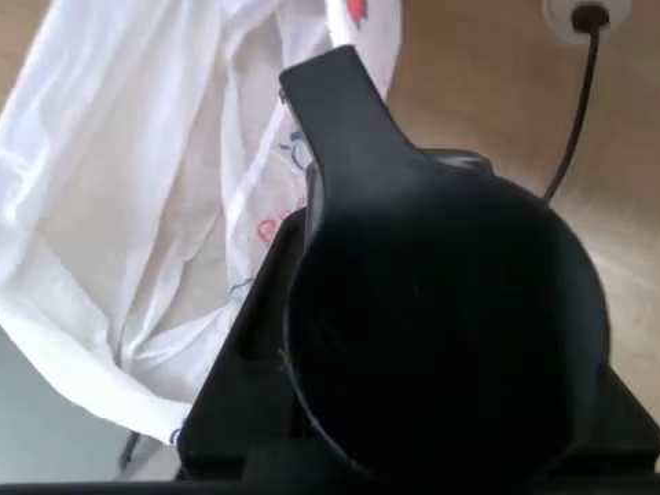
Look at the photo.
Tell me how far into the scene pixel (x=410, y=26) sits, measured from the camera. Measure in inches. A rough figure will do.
Approx. 13in.

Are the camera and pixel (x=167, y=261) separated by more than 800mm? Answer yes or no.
No.

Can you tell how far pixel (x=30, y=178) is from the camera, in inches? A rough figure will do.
Approx. 11in.

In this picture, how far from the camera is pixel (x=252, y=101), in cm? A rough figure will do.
Approx. 35cm.

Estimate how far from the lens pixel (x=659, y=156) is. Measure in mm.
Approx. 278mm.

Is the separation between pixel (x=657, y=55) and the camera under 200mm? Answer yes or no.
No.

